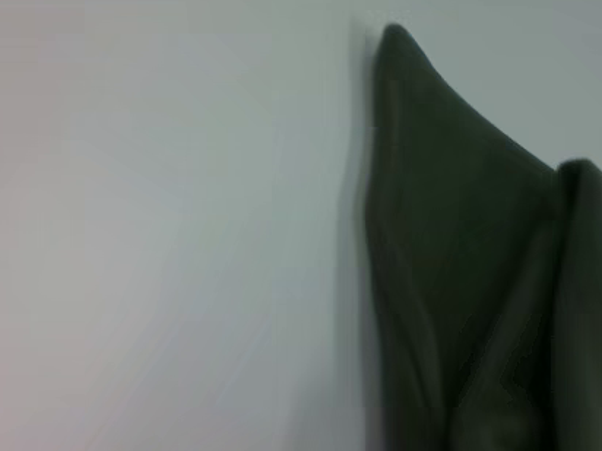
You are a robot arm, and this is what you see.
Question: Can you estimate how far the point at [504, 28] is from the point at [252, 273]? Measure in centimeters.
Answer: That's roughly 22.3 centimeters.

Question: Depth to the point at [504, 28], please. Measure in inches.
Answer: About 15.5 inches from the camera.

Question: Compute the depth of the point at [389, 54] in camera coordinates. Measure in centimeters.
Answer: The depth is 31.8 centimeters.

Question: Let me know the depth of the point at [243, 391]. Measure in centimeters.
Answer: Around 20.6 centimeters.

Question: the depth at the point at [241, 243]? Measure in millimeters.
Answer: Approximately 228 millimeters.

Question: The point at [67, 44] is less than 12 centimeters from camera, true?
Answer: no

